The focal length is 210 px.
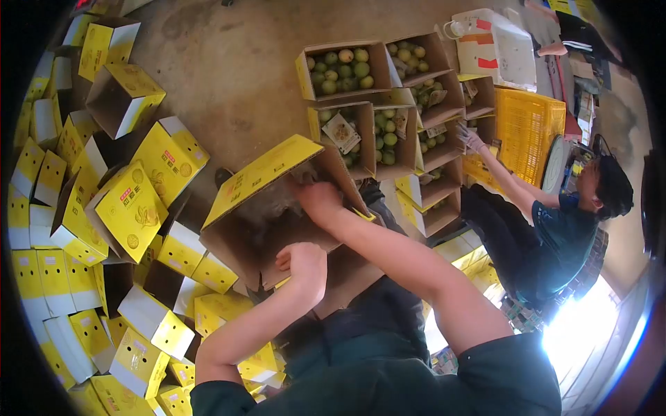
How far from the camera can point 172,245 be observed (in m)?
0.68

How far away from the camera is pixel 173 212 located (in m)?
0.79

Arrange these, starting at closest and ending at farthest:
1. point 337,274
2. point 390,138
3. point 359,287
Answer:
point 359,287, point 337,274, point 390,138

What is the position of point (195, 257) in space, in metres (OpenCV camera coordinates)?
(-0.587, 0.226, 0.740)

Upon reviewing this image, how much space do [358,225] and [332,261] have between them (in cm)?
32.2

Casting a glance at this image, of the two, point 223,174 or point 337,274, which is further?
point 223,174

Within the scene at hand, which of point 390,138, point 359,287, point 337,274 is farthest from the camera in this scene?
point 390,138

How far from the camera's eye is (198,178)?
818 millimetres

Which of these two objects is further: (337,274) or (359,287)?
(337,274)

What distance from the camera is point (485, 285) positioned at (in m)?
1.30

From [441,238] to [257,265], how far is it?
4.044 feet

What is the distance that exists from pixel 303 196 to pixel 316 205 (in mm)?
38

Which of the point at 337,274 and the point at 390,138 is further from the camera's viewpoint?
the point at 390,138

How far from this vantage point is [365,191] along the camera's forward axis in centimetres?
97.6

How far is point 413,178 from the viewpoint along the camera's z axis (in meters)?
0.88

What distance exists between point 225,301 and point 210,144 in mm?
690

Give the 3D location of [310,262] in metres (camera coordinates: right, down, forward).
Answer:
(-0.039, 0.098, 0.343)

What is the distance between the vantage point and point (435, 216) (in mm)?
1098

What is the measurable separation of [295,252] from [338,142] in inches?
20.98

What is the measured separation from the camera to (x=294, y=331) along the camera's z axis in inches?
17.48

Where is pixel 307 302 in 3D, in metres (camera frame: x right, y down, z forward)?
(-0.043, 0.157, 0.313)

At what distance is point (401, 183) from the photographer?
106.1 centimetres

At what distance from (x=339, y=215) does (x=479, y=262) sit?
1529 millimetres
